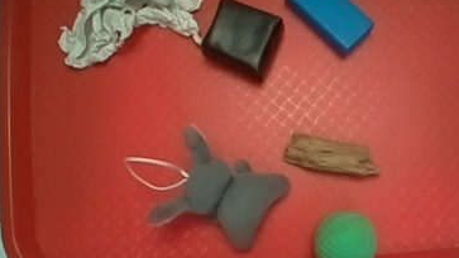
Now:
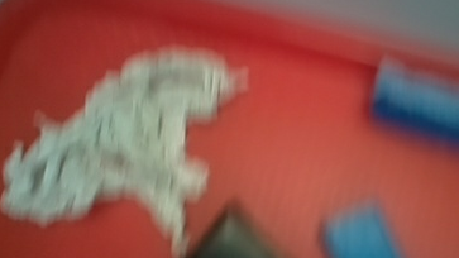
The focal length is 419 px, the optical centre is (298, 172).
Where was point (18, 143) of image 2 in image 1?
[62, 26]
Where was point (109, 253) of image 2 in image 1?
[154, 69]
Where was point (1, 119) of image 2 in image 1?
[44, 17]
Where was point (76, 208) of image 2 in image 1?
[122, 41]
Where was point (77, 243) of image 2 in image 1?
[130, 71]
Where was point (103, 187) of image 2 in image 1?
[135, 23]
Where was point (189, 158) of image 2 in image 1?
out of view
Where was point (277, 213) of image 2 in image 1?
[255, 3]
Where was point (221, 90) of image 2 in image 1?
out of view
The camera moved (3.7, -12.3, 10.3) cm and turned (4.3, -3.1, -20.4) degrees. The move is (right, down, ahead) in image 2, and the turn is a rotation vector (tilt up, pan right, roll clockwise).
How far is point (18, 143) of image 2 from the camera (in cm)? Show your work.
Same point in image 1: (62, 26)
Lens distortion: too large to triangulate
Depth ≈ 22.0 cm
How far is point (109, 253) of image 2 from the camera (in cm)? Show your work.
Same point in image 1: (154, 69)
Lens distortion: small
Without the rotation = (154, 69) rotated by (-4.3, 3.1, 20.4) degrees = (219, 64)
Disparity in y = 64 - 253 = -189 px
Pixels from centre = 64 - 172 = -108 px
Depth = (focal length × move down - pixels from centre × move ahead) / disparity = (419 × (-12.3) - (-108) × 10.3) / (-189) = (-5153.7 - (-1112.4)) / (-189) = -4041.3 / (-189) = 21.4 cm
